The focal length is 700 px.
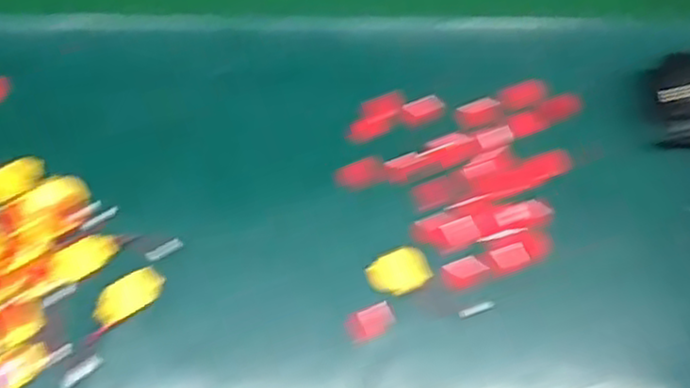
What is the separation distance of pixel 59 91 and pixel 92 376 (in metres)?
0.164

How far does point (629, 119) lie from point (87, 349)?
0.342m

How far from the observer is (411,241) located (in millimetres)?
399

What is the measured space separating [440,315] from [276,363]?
9.2 cm

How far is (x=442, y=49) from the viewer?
0.440m

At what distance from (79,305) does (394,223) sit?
175 mm

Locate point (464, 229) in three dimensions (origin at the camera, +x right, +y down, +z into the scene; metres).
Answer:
(0.068, 0.020, 0.400)

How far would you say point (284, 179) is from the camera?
1.310ft

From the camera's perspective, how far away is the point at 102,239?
38.1cm

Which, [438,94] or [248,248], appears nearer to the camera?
[248,248]

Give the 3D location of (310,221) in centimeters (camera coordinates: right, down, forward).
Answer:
(-1.9, 1.6, 39.4)

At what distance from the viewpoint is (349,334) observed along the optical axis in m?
0.373

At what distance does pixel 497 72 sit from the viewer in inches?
17.54

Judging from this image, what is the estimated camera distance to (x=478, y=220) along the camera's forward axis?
40.2cm

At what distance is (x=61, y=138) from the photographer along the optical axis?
0.397 metres

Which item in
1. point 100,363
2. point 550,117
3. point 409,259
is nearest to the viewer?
point 100,363

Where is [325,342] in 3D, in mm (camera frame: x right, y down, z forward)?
(-10, 78, 371)

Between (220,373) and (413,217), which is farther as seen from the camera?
(413,217)

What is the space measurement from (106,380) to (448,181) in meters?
0.215

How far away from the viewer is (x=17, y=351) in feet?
1.160

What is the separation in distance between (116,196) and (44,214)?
3.8 cm

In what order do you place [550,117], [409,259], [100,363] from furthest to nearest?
1. [550,117]
2. [409,259]
3. [100,363]
